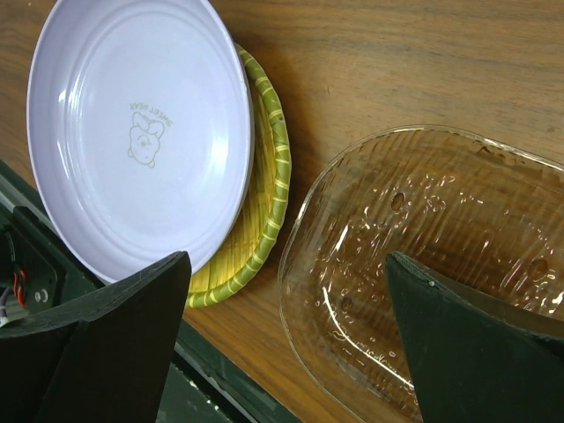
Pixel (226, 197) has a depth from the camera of 21 cm.
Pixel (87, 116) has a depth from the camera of 25 cm.
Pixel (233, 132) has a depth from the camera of 20 cm.
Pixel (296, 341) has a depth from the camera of 20 cm.
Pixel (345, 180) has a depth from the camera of 18 cm.
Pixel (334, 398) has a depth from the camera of 20 cm.
